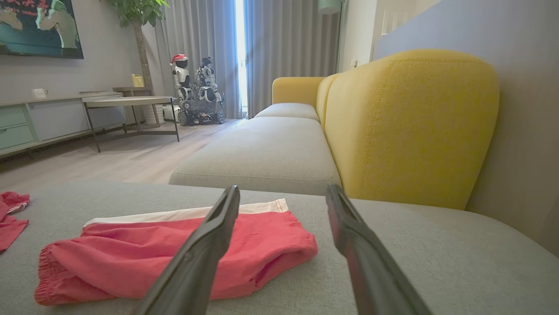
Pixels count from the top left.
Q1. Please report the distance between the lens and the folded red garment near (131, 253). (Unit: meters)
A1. The depth is 0.237 m.

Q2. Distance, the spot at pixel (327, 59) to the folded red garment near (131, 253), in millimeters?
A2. approx 3765 mm

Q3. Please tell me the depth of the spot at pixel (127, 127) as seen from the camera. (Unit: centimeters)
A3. 283.8 cm, roughly.

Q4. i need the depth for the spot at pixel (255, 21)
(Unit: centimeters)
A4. Estimated at 328.5 cm.

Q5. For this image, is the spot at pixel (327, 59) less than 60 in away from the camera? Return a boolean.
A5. false

